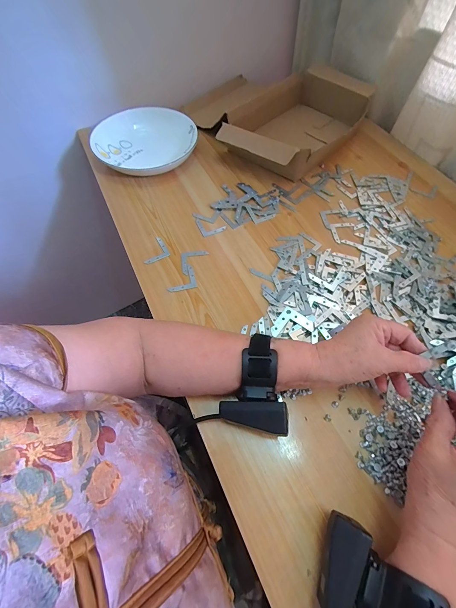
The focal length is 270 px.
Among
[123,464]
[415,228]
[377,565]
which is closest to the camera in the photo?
[123,464]

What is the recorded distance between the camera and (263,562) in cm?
25.4

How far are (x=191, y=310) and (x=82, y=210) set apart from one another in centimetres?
34.4

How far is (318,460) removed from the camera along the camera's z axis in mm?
291

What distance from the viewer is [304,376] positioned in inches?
10.67

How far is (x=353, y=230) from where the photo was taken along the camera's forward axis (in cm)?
46.0

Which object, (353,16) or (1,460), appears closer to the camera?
(1,460)

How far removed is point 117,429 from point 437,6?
835 millimetres

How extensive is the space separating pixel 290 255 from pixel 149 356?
263 mm

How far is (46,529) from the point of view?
5.03 inches

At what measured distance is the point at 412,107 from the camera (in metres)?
0.536

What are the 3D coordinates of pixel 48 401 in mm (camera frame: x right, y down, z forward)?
(-114, 62, 174)

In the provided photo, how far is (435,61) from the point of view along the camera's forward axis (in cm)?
46.5

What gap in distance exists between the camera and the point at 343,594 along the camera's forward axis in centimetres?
21.8

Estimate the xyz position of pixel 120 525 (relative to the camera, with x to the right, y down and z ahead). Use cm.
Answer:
(-6.0, 12.5, 15.4)

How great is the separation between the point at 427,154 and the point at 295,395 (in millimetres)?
586

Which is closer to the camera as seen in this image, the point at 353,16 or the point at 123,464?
the point at 123,464

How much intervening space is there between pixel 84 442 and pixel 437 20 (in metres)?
0.846

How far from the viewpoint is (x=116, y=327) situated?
0.280 meters

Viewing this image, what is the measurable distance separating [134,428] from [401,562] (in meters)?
0.233

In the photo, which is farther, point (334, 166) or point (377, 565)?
point (334, 166)

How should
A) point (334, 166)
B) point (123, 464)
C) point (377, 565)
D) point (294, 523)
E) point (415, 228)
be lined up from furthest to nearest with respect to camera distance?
1. point (334, 166)
2. point (415, 228)
3. point (294, 523)
4. point (377, 565)
5. point (123, 464)

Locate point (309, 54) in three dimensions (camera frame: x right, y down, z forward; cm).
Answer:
(22.1, -68.1, 74.4)
